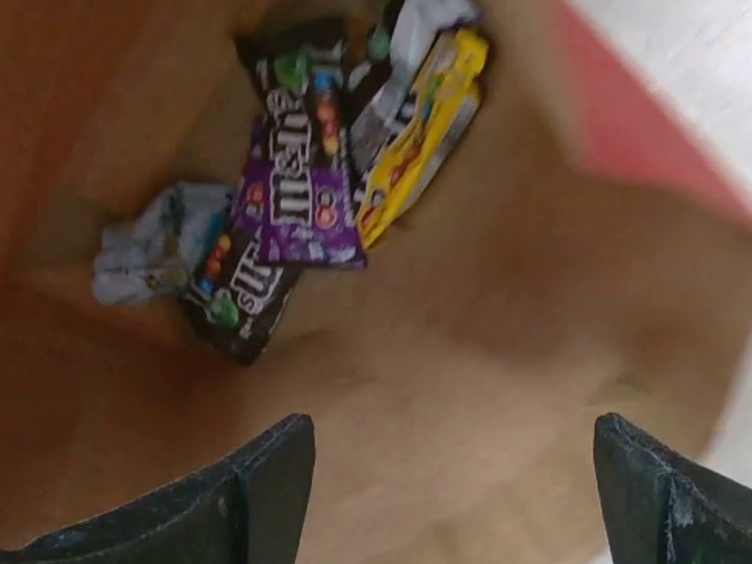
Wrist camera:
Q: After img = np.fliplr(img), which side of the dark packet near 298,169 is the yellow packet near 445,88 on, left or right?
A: left
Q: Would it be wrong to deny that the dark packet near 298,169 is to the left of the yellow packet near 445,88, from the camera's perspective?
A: yes
